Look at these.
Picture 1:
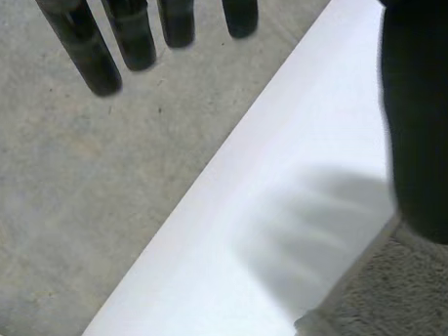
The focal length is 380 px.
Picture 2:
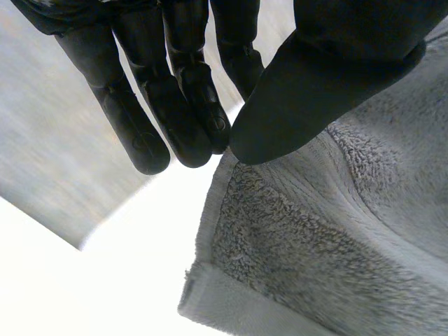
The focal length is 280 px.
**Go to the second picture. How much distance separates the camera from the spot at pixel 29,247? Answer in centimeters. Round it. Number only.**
53

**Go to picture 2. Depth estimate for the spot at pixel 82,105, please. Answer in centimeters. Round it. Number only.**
60

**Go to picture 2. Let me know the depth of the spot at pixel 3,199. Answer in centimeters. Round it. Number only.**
58

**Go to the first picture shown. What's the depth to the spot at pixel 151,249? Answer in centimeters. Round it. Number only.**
53

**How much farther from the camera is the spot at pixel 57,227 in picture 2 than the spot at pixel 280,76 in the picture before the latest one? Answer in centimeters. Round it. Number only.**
11

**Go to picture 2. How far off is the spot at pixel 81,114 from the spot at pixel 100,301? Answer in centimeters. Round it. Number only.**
39

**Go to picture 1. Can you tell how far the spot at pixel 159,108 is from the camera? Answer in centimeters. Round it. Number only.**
54

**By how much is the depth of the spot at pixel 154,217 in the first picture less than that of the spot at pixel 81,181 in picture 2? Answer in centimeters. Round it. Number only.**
9

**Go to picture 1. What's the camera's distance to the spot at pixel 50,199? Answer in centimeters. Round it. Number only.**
51

